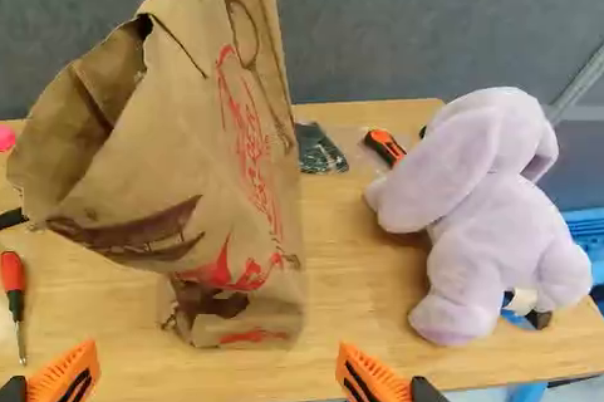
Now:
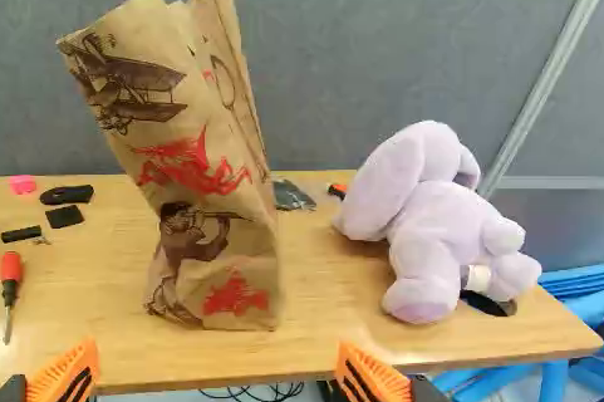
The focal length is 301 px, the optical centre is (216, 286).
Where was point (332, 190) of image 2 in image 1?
[370, 140]
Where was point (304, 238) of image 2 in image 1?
[330, 218]
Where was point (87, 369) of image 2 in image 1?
on the gripper
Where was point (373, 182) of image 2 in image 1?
[426, 171]
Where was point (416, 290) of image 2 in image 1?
[451, 317]
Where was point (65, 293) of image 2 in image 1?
[74, 301]
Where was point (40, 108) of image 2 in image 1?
[6, 32]
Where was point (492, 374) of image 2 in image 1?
hidden
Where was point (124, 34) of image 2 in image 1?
moved
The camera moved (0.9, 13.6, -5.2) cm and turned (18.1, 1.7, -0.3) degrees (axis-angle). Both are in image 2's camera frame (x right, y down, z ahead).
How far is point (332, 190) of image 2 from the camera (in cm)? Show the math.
In image 1: (370, 140)
Lens distortion: small
Corrected for the turn = (370, 140) rotated by (-18.1, -1.7, 0.3) degrees = (346, 247)
Disparity in y = 247 - 190 = 57 px
Pixels from centre = 247 - 286 = -39 px
Depth = (focal length * move down - pixels from centre * move ahead) / disparity = (301 * 13.6 - (-39) * (-5.2)) / 57 = (4093.6 - 202.8) / 57 = 3890.8 / 57 = 68.3 cm
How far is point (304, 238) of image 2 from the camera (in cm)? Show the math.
In image 1: (330, 218)
Lens distortion: small
Corrected for the turn = (330, 218) rotated by (-18.1, -1.7, 0.3) degrees = (318, 315)
Disparity in y = 315 - 238 = 77 px
Pixels from centre = 315 - 286 = 29 px
Depth = (focal length * move down - pixels from centre * move ahead) / disparity = (301 * 13.6 - 29 * (-5.2)) / 77 = (4093.6 - (-150.8)) / 77 = 4244.4 / 77 = 55.1 cm
